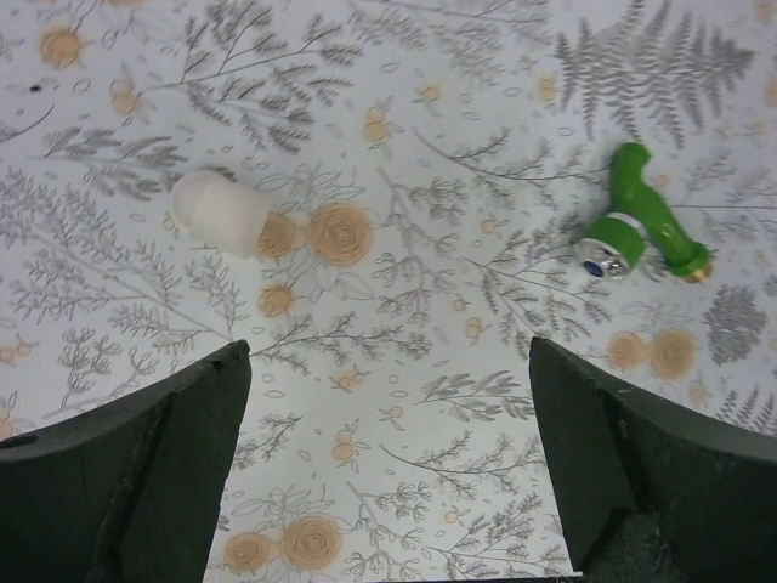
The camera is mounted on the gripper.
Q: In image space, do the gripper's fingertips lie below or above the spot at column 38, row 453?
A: above
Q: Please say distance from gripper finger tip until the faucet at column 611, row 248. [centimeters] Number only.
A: 20.0
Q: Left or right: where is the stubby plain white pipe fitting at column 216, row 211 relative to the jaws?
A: left
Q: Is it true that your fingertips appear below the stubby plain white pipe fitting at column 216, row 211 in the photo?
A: yes
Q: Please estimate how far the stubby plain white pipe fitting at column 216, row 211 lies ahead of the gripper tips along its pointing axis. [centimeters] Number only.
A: 8.9
